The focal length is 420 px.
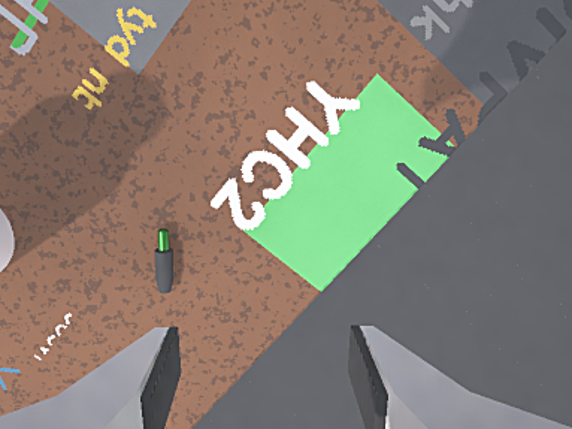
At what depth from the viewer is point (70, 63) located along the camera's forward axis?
0.188 meters

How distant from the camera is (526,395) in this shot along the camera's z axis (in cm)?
122.5

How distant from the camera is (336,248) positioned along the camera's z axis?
21.5 cm

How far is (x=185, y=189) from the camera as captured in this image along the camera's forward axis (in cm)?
20.5

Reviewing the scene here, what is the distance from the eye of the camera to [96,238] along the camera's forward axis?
20.9cm

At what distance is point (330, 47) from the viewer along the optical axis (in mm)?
191

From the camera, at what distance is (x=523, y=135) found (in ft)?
3.393

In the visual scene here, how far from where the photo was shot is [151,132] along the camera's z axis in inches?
7.77

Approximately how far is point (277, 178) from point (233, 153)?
0.95 inches

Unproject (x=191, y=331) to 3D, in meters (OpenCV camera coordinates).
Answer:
(-0.051, 0.063, 0.225)

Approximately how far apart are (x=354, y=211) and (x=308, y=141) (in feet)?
0.137

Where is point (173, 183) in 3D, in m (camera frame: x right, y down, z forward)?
(-0.055, -0.015, 0.204)
